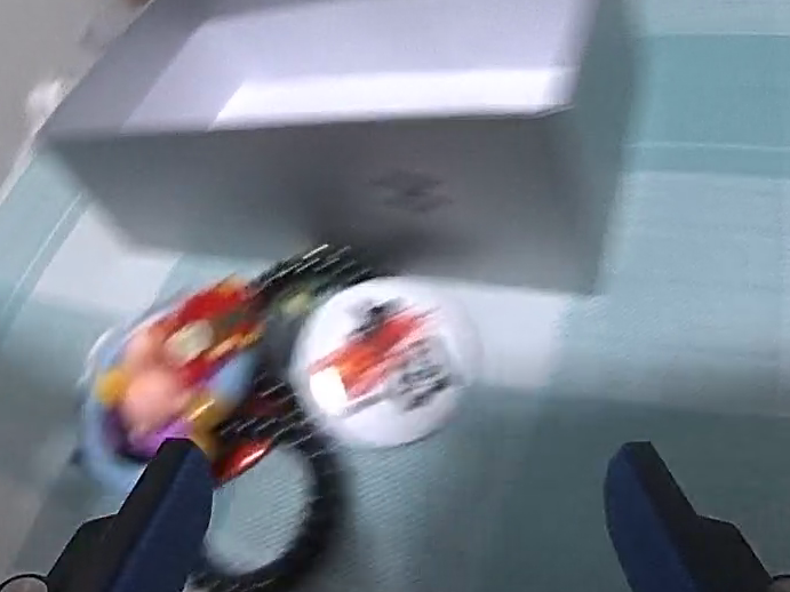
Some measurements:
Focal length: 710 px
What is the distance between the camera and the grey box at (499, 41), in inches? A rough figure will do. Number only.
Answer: 10
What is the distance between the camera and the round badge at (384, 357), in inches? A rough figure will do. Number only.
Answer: 7
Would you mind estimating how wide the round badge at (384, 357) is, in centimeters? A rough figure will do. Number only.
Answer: 4
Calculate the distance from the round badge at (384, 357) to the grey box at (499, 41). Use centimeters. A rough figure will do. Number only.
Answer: 13
